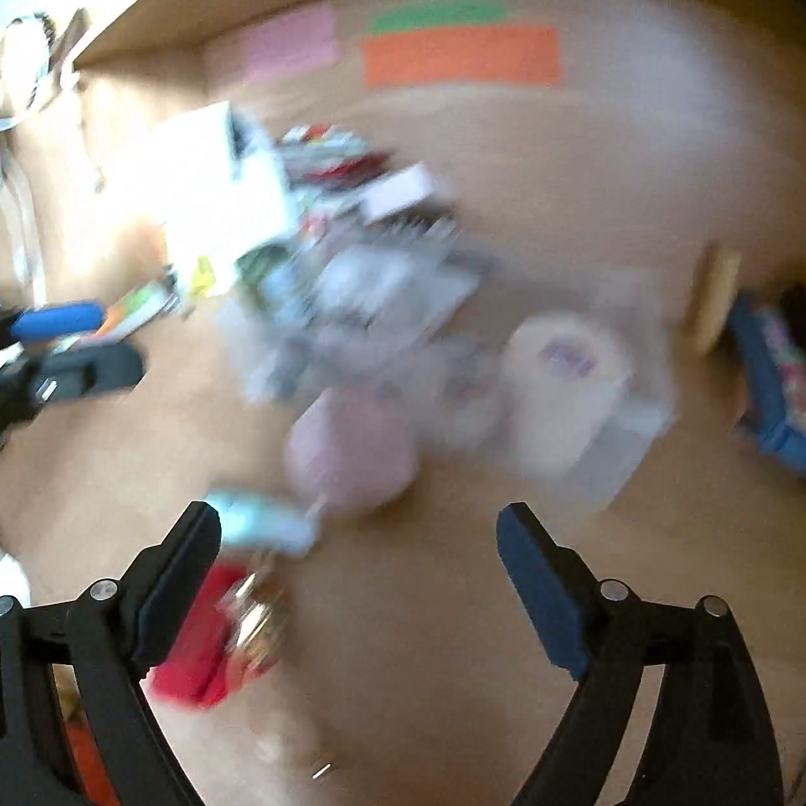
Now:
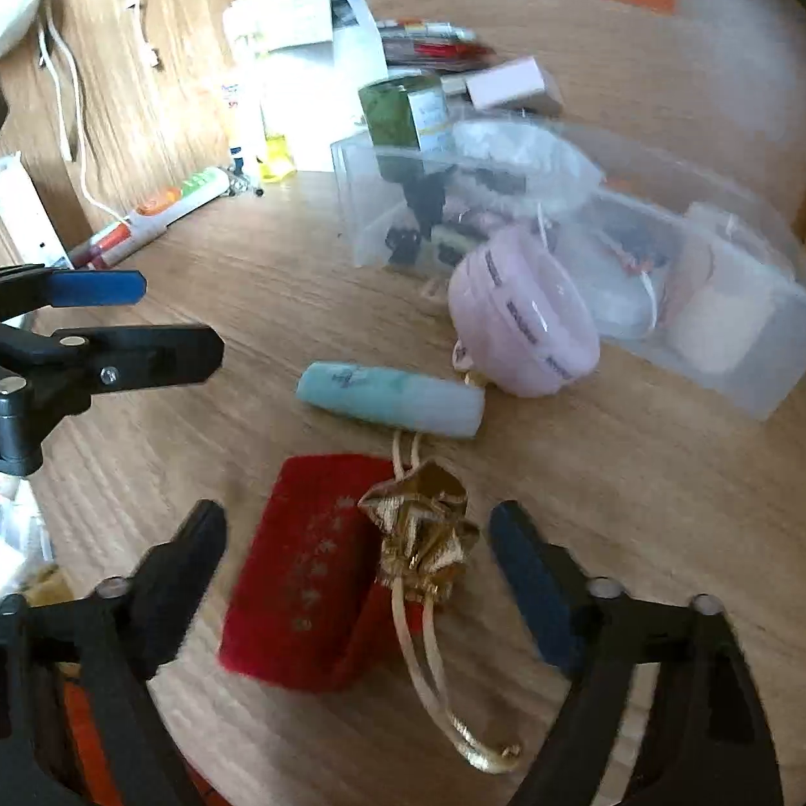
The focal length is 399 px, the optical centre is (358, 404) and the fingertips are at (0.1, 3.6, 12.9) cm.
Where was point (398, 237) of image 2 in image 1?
[280, 374]
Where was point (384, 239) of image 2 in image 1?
[268, 378]
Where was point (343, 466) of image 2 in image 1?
[217, 574]
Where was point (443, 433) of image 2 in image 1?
[284, 552]
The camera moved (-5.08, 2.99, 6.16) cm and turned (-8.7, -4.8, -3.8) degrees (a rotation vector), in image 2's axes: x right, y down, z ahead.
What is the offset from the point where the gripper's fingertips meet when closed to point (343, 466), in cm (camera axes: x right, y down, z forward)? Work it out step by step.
Match in image 1: (217, 574)
Lens distortion: too large to triangulate
Depth ≈ 12.4 cm
Right of the camera = (x − centre x) × depth / focal length = (343 − 358) × 12.4 / 399 = -0.5 cm
Down from the camera = (y − centre y) × depth / focal length = (466 − 404) × 12.4 / 399 = 1.9 cm
From the fingertips = (right, down, depth) − fingertips = (-0.5, 1.9, 12.4) − (0.1, 3.6, 12.9) = (-0.6, -1.7, -0.5) cm
Between the fingers? maybe
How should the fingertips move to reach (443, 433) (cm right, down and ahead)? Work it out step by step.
Match in image 1: (284, 552)
Lens distortion: small
Corrected for the turn = (284, 552) rotated by (8.7, 4.8, 3.8) degrees = (313, 481)
Disparity in x = 313 − 443 = -130 px
Pixels from centre = 313 − 358 = -45 px
Depth = (focal length × move right − pixels from centre × move ahead) / disparity = (399 × (-5.08) − (-45) × 6.16) / (-130) = (-2026.92 − (-277.2)) / (-130) = -1749.72 / (-130) = 13.5 cm
Right of the camera = (x − centre x) × depth / focal length = (443 − 358) × 13.5 / 399 = 2.9 cm
Down from the camera = (y − centre y) × depth / focal length = (433 − 404) × 13.5 / 399 = 1.0 cm
From the fingertips = (right, down, depth) − fingertips = (2.9, 1.0, 13.5) − (0.1, 3.6, 12.9) = (2.8, -2.6, 0.6) cm
Between the fingers? no
